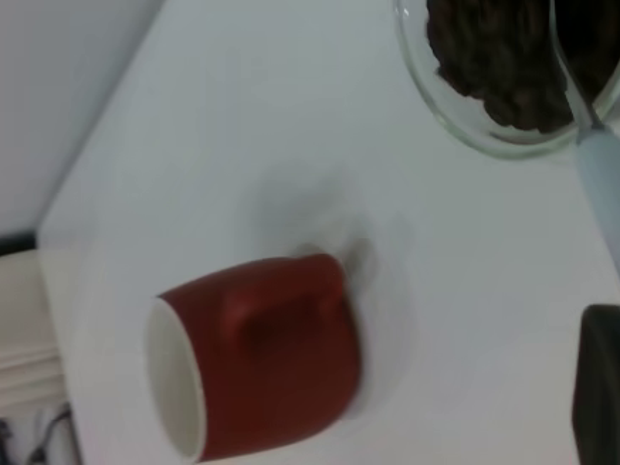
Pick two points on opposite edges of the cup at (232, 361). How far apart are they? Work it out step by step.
Physical span ≈ 10.9 cm
Edges: (150, 379), (356, 334)
Span in the image = √((356 − 150)² + (379 − 334)²) = 211 px
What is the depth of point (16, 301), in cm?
94.3
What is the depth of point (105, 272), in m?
0.77
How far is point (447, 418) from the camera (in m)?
0.38
